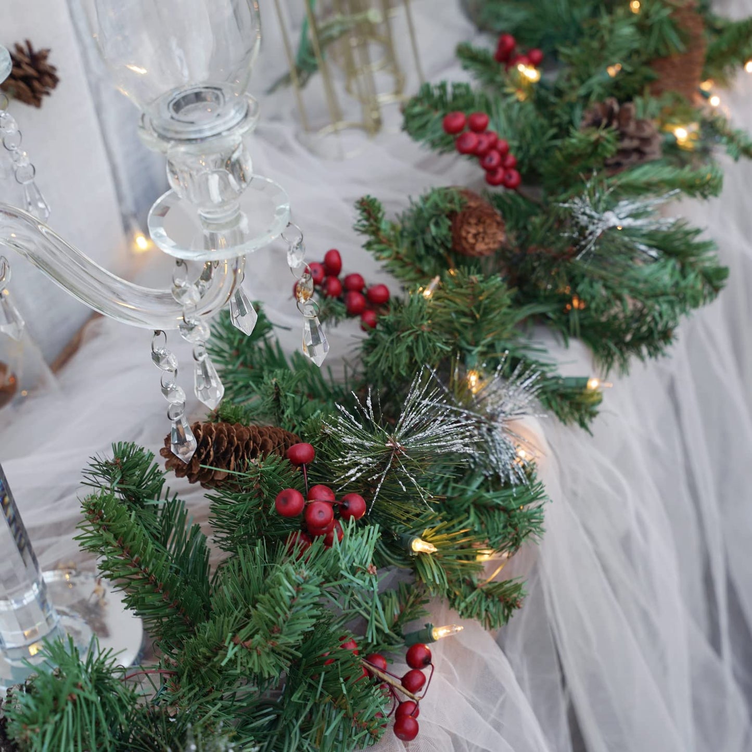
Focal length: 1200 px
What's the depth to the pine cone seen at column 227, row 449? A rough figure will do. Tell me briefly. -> The depth of the pine cone seen at column 227, row 449 is 37 inches.
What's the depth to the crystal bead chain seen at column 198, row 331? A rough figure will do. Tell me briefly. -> The depth of the crystal bead chain seen at column 198, row 331 is 30 inches.
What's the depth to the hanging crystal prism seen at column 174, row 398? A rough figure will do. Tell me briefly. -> The depth of the hanging crystal prism seen at column 174, row 398 is 31 inches.
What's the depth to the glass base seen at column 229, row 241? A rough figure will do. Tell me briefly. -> The depth of the glass base seen at column 229, row 241 is 28 inches.
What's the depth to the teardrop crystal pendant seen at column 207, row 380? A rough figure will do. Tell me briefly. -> The depth of the teardrop crystal pendant seen at column 207, row 380 is 30 inches.
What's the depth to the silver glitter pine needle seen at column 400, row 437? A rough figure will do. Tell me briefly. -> The depth of the silver glitter pine needle seen at column 400, row 437 is 39 inches.
